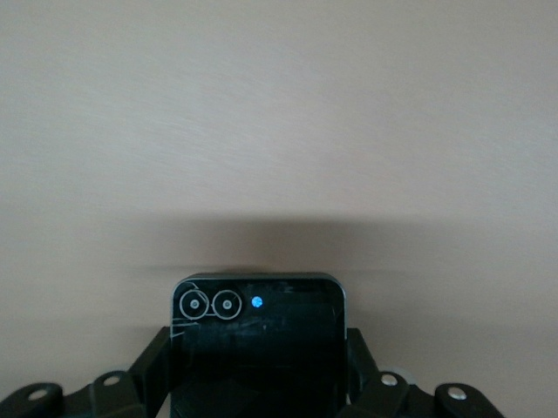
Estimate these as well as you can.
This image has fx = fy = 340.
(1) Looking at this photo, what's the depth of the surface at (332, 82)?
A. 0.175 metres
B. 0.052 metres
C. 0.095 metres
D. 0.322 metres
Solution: A.
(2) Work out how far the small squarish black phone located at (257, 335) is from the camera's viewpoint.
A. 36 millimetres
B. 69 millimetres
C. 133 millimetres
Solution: C.
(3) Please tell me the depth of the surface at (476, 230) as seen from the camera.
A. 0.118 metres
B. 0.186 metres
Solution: B.
